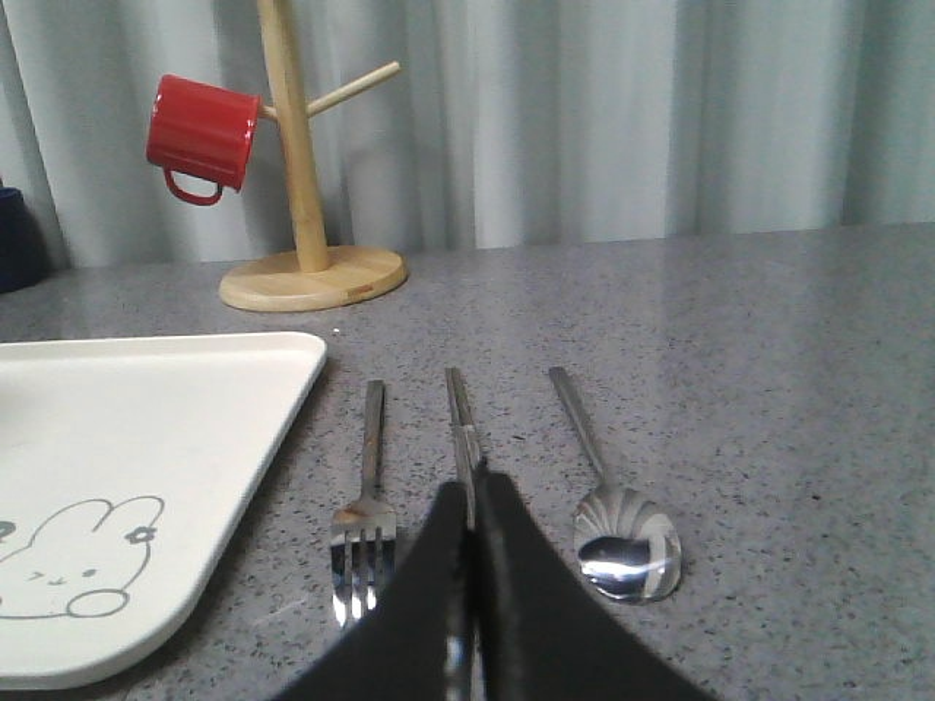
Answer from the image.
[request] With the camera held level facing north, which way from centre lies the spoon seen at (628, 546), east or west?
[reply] east
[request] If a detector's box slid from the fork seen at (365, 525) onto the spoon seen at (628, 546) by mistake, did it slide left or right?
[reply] right
